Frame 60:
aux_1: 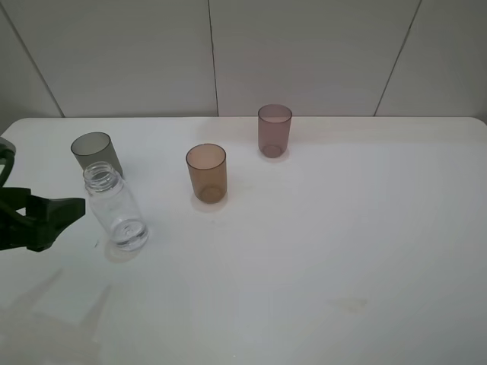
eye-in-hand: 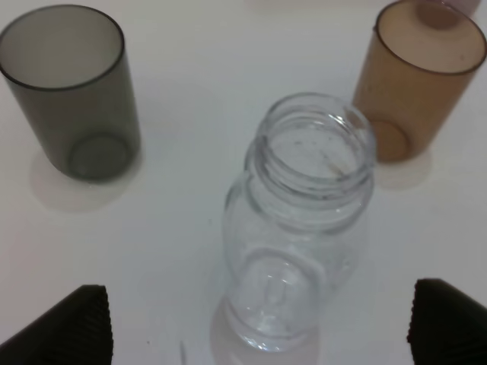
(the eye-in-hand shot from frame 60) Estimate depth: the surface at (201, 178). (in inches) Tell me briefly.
The camera is 12.4 inches from the surface at (201, 178).
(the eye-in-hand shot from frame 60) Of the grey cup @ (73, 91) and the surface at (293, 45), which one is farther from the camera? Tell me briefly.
It's the surface at (293, 45).
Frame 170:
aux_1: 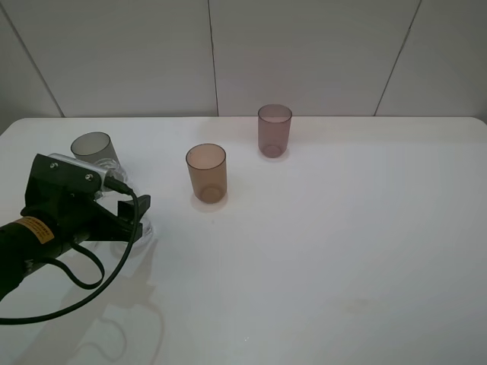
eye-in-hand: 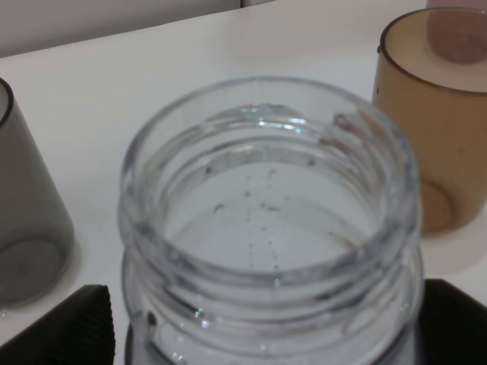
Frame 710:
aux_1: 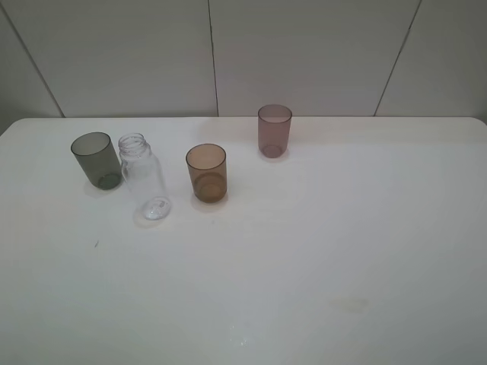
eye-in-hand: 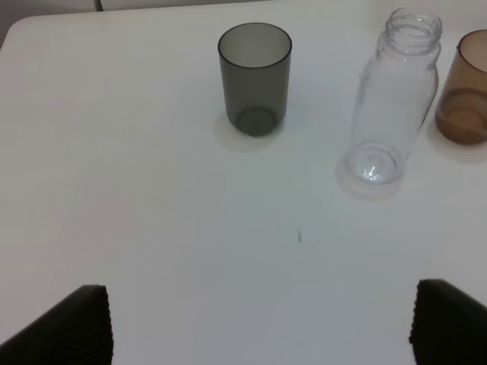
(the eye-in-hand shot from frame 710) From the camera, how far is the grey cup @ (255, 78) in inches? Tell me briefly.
Estimated at 16.4 inches.
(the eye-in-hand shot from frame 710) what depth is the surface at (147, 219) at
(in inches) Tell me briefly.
About 16.6 inches.
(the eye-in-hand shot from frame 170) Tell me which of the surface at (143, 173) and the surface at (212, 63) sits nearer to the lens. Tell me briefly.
The surface at (143, 173) is closest.
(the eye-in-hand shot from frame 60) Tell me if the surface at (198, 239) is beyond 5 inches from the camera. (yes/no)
yes
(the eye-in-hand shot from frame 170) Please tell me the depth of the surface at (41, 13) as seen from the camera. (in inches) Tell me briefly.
Roughly 16.2 inches.
